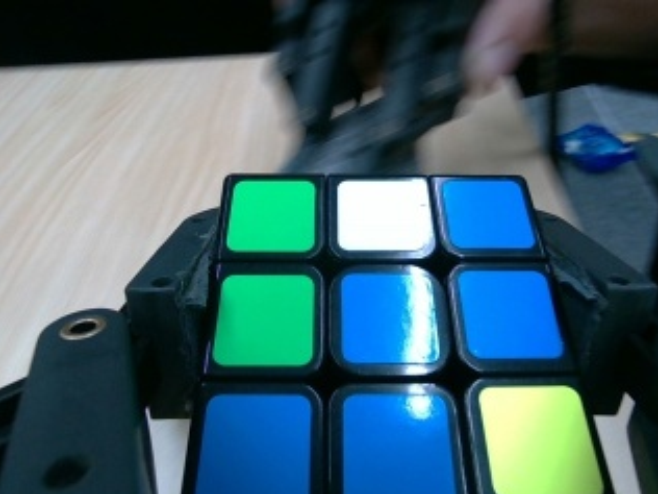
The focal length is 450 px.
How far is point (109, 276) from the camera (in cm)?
26.8
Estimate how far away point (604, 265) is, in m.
0.076
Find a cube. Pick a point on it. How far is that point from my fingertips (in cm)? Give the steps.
Where the fingertips would meet: at (379, 258), depth: about 11.2 cm
Cube: at (382, 334), depth: about 7.3 cm
Ahead = object depth - fingertip depth = 7.3 - 11.2 = -3.9 cm
Right of the fingertips: about -0.3 cm
Down from the fingertips: about 1.2 cm
Distance = sqrt(ahead^2 + right^2 + down^2) = sqrt((-3.9)^2 + (-0.3)^2 + 1.2^2) = 4.1 cm
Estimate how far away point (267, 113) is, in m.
0.377
